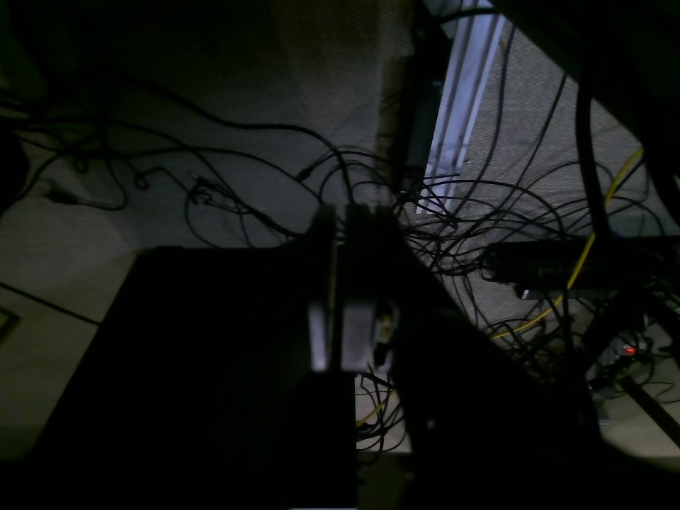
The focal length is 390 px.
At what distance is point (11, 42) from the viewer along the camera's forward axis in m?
0.611

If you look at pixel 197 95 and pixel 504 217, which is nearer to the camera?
pixel 197 95

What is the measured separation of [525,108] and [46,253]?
1094 millimetres

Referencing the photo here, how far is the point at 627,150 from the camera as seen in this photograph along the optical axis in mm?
702

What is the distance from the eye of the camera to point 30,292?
3.441 ft

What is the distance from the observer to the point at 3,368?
4.314 feet

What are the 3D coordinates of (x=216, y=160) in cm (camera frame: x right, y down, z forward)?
(-23.2, -17.8, 73.2)

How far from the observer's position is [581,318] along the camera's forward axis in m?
1.010

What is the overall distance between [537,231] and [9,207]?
1086 mm

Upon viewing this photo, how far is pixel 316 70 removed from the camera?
0.610 m

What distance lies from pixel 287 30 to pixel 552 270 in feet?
2.327

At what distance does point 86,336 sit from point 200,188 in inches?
28.14

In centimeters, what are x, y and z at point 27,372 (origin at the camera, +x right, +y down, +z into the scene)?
(-107.1, 40.2, 132.1)

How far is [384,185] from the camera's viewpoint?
2.443ft

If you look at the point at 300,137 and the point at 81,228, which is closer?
the point at 300,137

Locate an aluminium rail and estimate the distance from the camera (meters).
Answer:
(463,93), 0.589 meters

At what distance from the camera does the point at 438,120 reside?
618 mm

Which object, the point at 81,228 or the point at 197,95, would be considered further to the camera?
the point at 81,228
